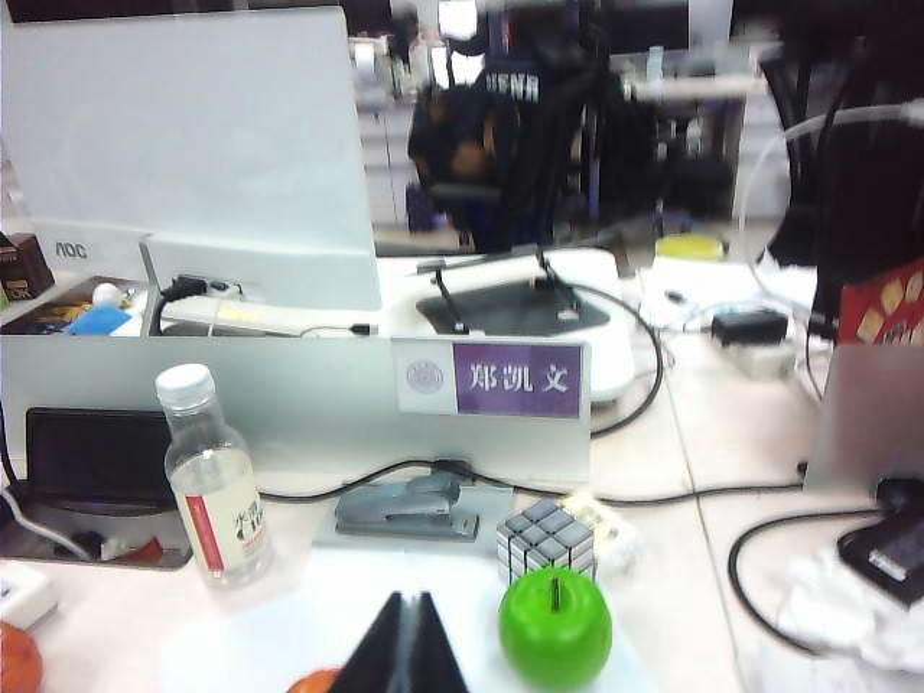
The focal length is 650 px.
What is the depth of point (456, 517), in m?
0.62
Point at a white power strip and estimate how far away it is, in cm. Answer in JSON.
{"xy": [26, 592], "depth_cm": 53.8}
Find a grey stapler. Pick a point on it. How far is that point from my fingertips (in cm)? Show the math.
Where the fingertips would meet: pixel (409, 600), depth ≈ 9.6 cm
Grey stapler: pixel (409, 508), depth ≈ 60.3 cm
Forward = object depth − fingertip depth = 60.3 − 9.6 = 50.7 cm
Right of the fingertips ≈ -4.7 cm
Down from the fingertips ≈ 11.4 cm
Total distance = √(forward² + right² + down²) = √(50.7² + (-4.7)² + 11.4²) = 52.2 cm
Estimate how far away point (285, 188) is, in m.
0.72
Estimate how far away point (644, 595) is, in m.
0.54
